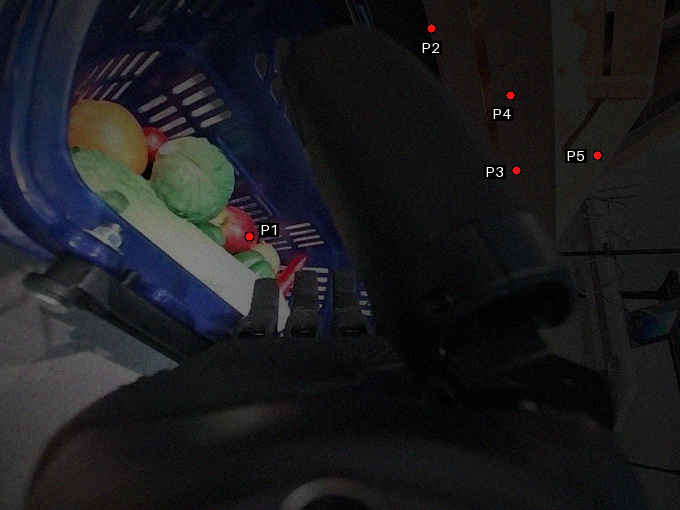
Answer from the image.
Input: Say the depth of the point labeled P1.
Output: Approximately 45.4 cm
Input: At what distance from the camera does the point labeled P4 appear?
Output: Approximately 33.4 cm
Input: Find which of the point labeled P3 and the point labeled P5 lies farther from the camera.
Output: The point labeled P5
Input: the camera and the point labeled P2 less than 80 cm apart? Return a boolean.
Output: True
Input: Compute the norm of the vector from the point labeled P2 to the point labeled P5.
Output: Approximately 33.7 cm
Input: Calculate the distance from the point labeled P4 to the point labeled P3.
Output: Approximately 9.9 cm
